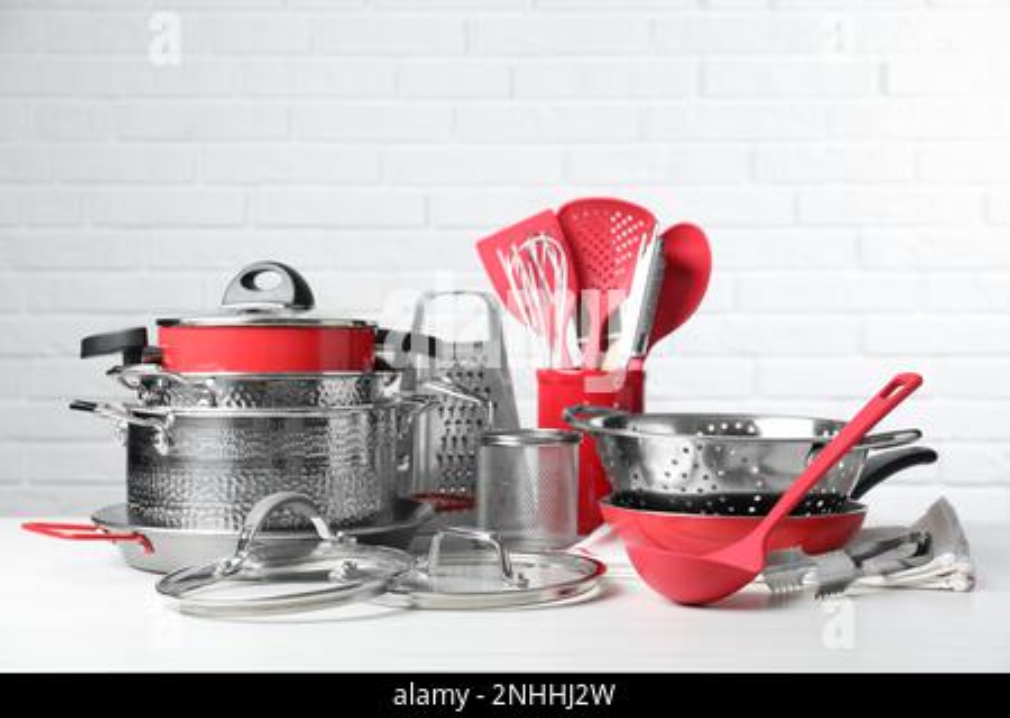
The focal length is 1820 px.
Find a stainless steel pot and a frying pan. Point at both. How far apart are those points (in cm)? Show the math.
Stainless steel pot: pixel (261, 461), depth ≈ 157.8 cm
Frying pan: pixel (744, 523), depth ≈ 152.4 cm
Gap across the image ≈ 41.3 cm
Depth gap = 157.8 - 152.4 = 5.4 cm
Total distance = √(gap across the image² + depth gap²) = √(41.3² + 5.4²) = 41.7 cm
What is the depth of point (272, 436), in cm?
157.9
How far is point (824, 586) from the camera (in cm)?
151.0
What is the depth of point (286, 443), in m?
1.583
